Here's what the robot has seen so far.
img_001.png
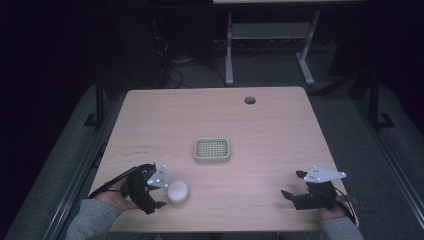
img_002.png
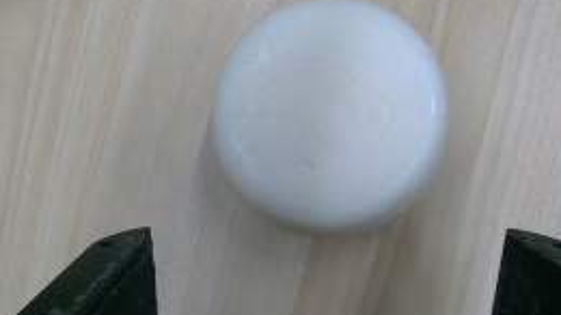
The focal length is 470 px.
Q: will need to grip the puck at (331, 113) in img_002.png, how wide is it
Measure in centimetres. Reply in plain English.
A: My estimate is 6.2 cm.
